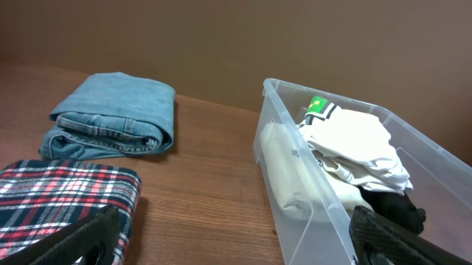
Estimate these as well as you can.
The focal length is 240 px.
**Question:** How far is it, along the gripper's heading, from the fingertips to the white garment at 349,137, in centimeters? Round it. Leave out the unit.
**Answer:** 24

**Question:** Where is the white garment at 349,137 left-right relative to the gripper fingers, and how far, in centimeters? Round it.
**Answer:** right: 17

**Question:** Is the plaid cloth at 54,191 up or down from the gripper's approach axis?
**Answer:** down

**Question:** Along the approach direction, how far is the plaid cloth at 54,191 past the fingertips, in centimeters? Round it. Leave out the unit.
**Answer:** 11

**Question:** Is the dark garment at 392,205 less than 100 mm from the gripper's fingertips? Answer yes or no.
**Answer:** no

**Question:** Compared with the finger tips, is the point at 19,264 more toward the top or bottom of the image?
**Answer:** bottom

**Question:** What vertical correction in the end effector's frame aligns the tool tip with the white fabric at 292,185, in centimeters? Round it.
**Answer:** down: 12

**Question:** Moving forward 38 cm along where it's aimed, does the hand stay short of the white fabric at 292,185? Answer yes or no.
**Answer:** no

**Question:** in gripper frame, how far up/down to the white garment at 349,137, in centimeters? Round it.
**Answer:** down: 9

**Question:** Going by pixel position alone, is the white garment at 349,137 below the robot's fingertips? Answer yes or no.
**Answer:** no

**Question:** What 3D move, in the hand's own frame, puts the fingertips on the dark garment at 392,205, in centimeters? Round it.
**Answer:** right: 20, down: 15, forward: 16

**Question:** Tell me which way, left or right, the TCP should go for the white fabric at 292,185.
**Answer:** right

